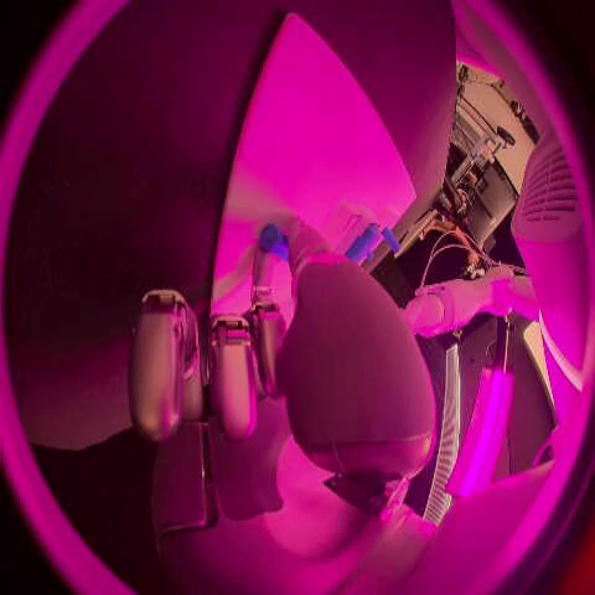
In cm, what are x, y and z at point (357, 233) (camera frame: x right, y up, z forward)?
(7.1, 5.5, 17.0)

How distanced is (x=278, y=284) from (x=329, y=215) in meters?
0.080

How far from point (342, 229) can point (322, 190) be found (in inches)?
1.96

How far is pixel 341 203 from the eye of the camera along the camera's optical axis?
0.140 meters

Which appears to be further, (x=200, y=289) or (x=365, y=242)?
(x=365, y=242)

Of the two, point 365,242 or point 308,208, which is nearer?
point 308,208

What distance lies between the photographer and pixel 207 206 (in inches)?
2.91

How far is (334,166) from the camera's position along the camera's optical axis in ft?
0.329

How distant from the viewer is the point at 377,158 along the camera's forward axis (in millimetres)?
117

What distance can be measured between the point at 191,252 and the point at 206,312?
2.57 inches

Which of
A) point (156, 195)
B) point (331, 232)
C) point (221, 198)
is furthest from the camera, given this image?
point (331, 232)

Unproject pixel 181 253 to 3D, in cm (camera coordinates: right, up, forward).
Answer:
(-6.4, 2.0, 8.2)

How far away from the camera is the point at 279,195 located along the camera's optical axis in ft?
0.308

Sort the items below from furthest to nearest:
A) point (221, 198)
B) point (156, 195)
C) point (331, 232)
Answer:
1. point (331, 232)
2. point (221, 198)
3. point (156, 195)

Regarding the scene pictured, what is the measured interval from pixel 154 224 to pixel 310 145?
0.088m

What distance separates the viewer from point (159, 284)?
0.278 feet

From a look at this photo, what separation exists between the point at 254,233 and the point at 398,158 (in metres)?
0.165

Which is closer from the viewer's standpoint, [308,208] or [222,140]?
[222,140]

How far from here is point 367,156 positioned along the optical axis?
0.359 ft

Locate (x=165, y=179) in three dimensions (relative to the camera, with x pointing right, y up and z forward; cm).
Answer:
(-5.4, 4.0, 5.1)

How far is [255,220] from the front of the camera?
0.320 ft

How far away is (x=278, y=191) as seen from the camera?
0.300ft

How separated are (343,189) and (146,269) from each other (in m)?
0.149
